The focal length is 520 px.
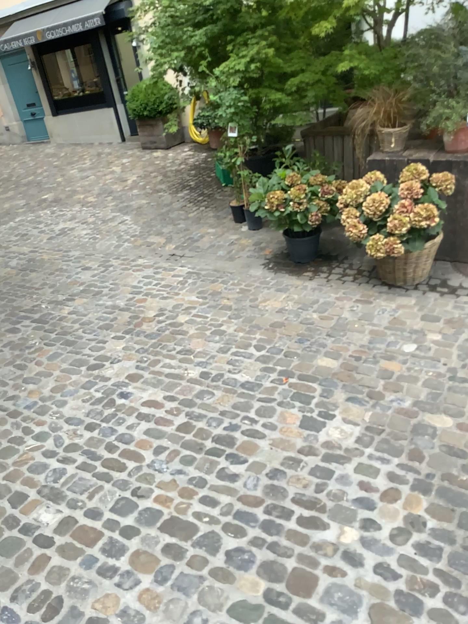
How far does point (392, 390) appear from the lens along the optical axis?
2.49 meters

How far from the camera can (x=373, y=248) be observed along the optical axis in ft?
10.8

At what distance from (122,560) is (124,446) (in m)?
0.62

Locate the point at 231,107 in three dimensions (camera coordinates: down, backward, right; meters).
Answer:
(-1.82, -4.74, -0.01)

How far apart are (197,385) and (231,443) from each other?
1.71ft

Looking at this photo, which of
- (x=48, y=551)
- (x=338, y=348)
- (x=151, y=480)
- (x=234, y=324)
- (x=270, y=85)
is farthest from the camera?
(x=270, y=85)

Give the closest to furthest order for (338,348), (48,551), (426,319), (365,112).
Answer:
(48,551), (338,348), (426,319), (365,112)

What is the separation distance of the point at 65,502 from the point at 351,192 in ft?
8.17

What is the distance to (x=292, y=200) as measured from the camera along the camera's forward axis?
12.6 feet

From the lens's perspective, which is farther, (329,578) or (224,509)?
(224,509)

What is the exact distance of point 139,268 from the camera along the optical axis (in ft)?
14.6

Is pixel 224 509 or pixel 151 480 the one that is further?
pixel 151 480

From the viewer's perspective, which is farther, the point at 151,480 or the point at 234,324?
the point at 234,324

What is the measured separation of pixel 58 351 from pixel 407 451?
7.20 feet

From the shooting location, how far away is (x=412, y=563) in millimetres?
1664

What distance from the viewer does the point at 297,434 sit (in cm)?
230

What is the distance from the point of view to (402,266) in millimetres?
3387

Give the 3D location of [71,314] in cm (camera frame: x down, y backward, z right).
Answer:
(7, -377, -118)

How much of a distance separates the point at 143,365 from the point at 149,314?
0.67 m

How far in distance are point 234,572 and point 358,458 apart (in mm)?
699

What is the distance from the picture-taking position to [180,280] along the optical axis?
409 cm

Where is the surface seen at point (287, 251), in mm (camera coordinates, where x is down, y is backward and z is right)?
(-431, -4113, 436)

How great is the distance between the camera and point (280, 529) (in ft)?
6.05
